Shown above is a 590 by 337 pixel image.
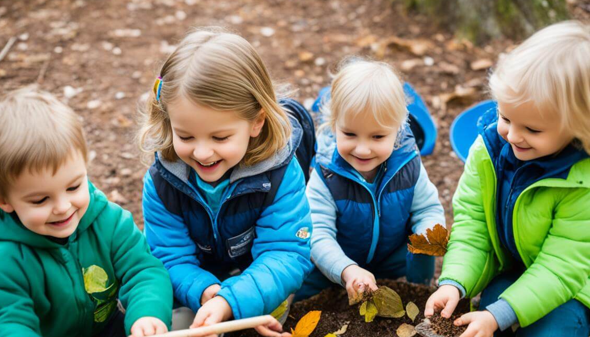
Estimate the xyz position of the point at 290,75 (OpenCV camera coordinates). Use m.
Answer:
(-0.03, -0.72, 4.22)

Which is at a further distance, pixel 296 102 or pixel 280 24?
pixel 280 24

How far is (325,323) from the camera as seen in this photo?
2.19 metres

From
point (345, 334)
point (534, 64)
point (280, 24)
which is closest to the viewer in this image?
point (534, 64)

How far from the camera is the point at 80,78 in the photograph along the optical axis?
13.8ft

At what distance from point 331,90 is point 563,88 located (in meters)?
0.91

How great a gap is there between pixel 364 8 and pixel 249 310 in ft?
12.3

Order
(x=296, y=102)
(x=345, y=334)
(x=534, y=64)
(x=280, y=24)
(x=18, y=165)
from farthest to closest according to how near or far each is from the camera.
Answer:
(x=280, y=24), (x=296, y=102), (x=345, y=334), (x=534, y=64), (x=18, y=165)

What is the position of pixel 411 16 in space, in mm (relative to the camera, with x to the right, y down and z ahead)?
(992, -1298, 4662)

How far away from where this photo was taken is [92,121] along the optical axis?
3.82m

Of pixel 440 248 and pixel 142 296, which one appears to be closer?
pixel 142 296

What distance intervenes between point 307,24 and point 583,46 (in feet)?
11.2

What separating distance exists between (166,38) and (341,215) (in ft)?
9.74

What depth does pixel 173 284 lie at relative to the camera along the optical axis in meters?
2.14

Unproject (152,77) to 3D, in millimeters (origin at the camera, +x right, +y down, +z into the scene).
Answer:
(-1109, -708, 4210)

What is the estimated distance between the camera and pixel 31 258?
1720 millimetres

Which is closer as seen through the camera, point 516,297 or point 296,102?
point 516,297

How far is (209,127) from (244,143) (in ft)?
0.54

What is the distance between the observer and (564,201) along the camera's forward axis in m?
1.98

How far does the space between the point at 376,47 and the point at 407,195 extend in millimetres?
2302

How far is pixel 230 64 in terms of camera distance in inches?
73.6

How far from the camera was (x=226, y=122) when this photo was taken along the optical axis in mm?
1889

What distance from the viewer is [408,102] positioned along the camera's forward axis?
2.39 meters
